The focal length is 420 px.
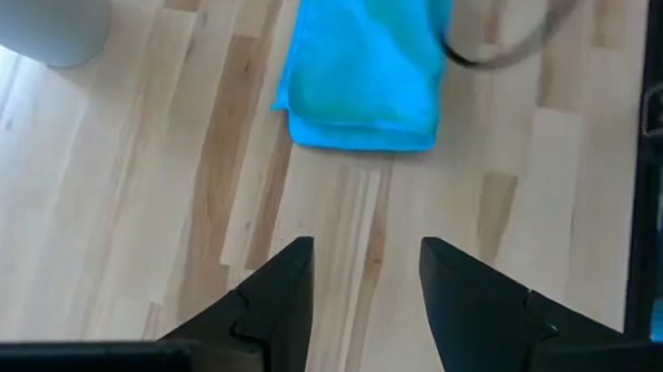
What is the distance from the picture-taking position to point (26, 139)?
0.433 metres

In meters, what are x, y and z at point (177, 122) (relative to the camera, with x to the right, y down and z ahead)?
(-0.155, -0.064, 0.423)

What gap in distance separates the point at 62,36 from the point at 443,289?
0.447 meters

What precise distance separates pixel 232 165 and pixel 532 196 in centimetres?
28.3

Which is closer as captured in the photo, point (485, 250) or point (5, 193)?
point (485, 250)

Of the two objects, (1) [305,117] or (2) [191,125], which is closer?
(1) [305,117]

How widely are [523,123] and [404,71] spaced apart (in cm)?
12.4

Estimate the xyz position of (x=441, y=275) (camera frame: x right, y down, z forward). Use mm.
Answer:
(24, 19, 89)

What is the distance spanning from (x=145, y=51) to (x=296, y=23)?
0.163 m

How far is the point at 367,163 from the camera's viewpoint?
1.310 ft

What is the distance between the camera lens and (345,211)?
393 mm

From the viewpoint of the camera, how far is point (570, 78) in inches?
15.67

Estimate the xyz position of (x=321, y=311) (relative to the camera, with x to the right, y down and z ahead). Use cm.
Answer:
(-0.9, 11.3, 37.8)

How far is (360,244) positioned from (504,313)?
32.1cm

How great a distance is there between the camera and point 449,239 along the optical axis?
0.380 meters

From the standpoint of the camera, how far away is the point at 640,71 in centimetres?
39.3

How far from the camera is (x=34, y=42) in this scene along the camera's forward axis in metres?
0.386

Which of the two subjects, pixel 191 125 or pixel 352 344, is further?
pixel 191 125

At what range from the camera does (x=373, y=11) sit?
1.313ft

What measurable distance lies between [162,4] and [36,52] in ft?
0.430

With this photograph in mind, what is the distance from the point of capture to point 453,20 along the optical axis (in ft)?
1.373
